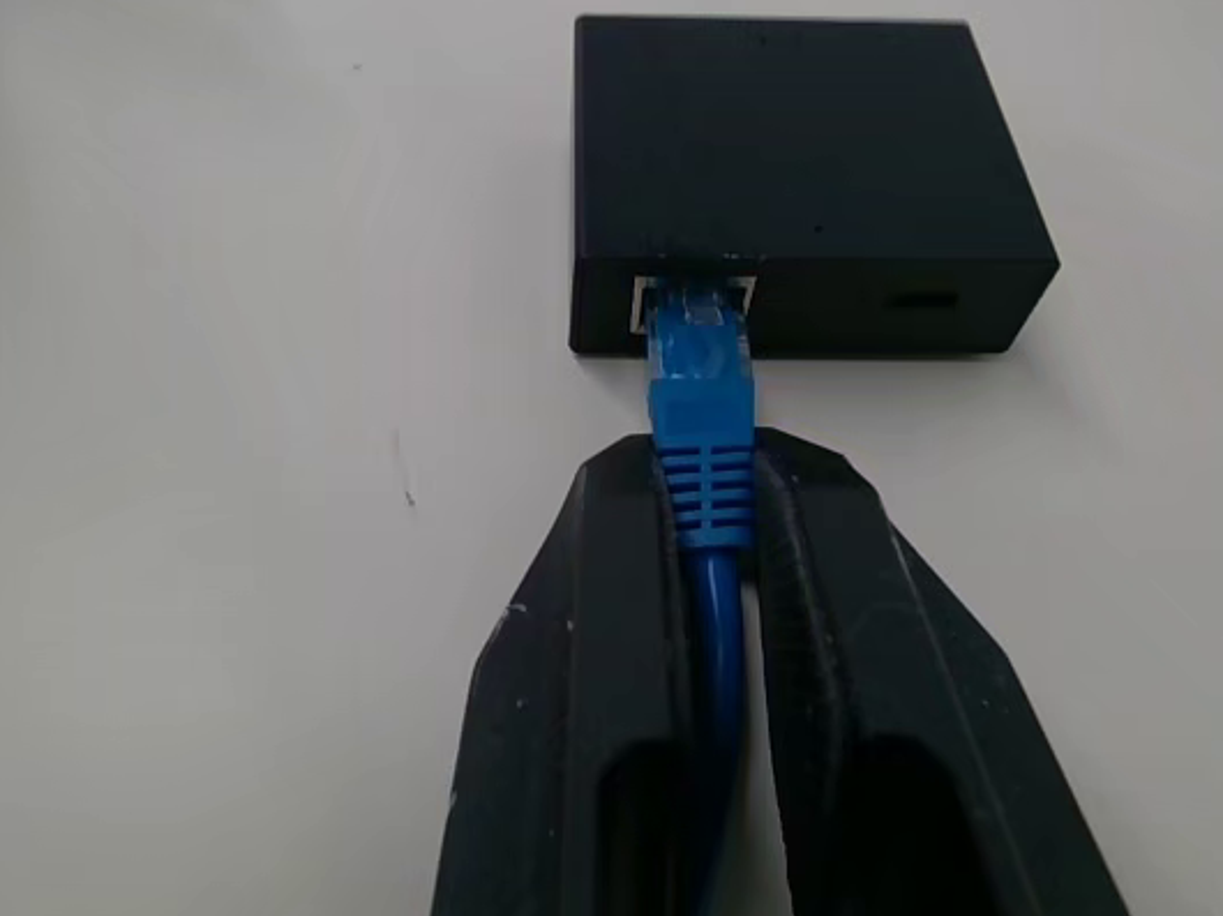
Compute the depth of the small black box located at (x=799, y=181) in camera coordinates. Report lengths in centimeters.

10.6 centimeters.

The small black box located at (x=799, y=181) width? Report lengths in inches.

2.1 inches.

